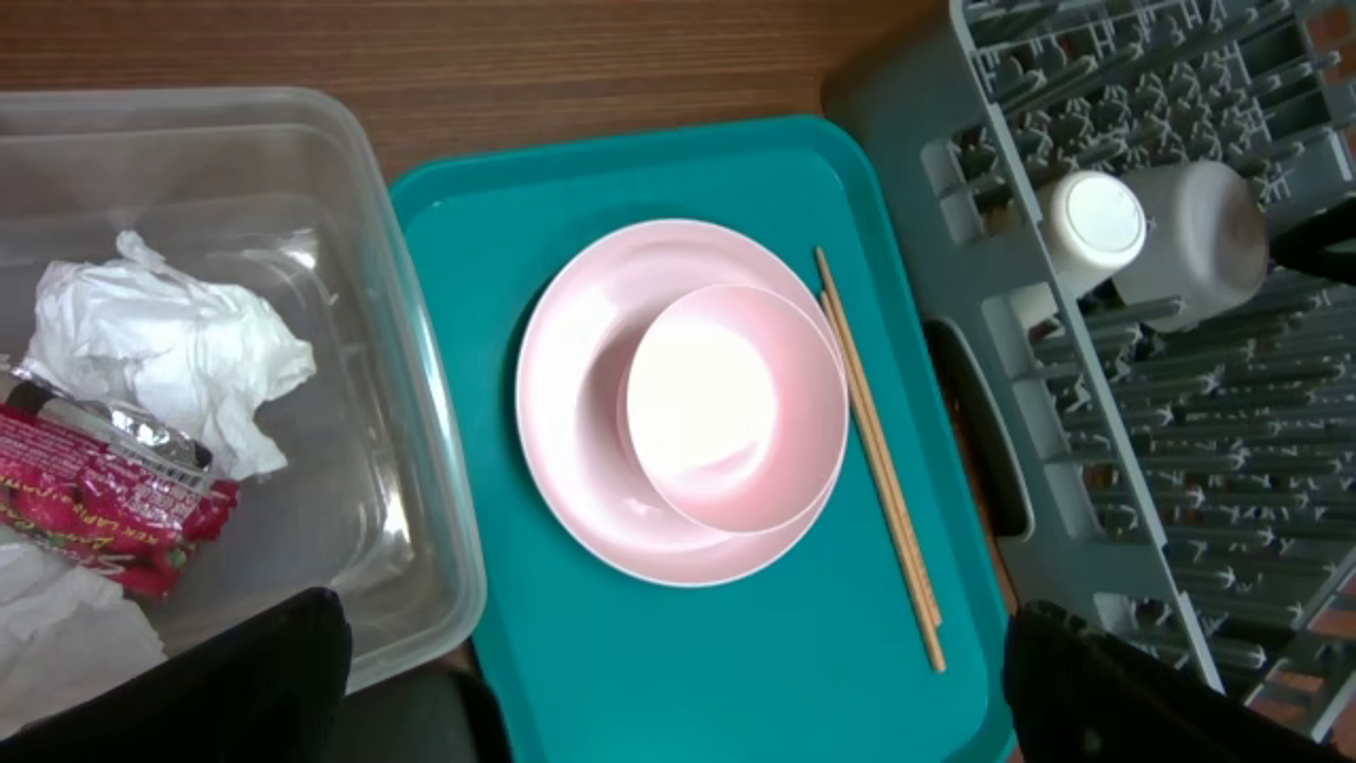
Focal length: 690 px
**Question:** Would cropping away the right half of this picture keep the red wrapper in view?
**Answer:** Yes.

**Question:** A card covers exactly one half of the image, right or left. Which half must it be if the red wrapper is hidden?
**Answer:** Left.

